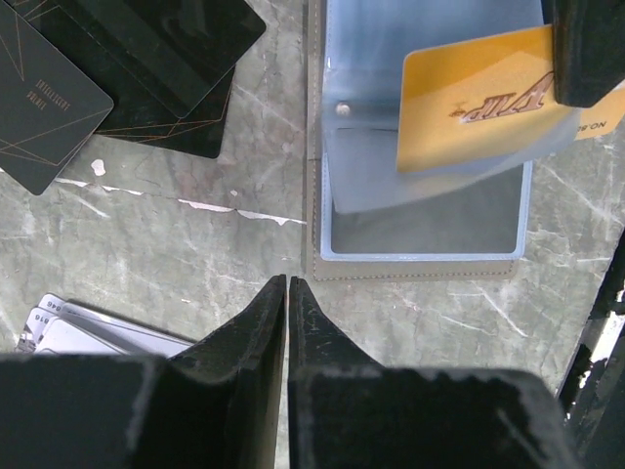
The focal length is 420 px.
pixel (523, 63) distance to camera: 0.129 meters
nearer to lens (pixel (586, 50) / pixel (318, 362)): Pixel (318, 362)
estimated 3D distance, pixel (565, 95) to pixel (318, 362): 0.120 meters
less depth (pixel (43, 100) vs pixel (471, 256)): Pixel (43, 100)
